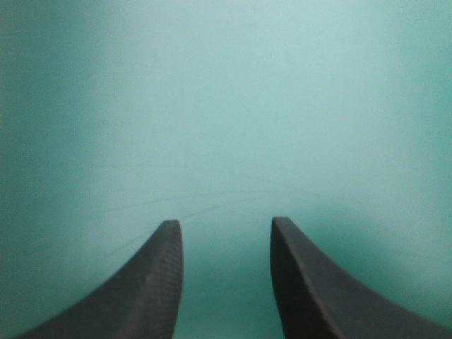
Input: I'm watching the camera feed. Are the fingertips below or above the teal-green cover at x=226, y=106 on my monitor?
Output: below
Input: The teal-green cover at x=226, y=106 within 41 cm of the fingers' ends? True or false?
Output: true
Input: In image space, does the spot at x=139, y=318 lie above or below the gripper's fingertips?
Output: below
